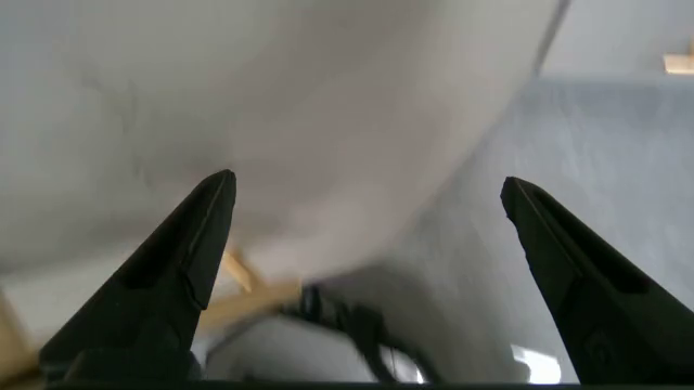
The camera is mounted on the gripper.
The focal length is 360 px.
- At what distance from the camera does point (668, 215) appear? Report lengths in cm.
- 59.7 cm
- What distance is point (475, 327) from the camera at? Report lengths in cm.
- 66.7 cm
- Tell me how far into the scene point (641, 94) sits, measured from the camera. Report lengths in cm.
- 61.4 cm
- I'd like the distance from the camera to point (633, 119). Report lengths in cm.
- 61.5 cm
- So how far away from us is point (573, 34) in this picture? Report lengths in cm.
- 46.6 cm
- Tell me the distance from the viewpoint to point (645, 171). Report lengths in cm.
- 60.8 cm
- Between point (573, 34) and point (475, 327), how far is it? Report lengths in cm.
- 50.8 cm
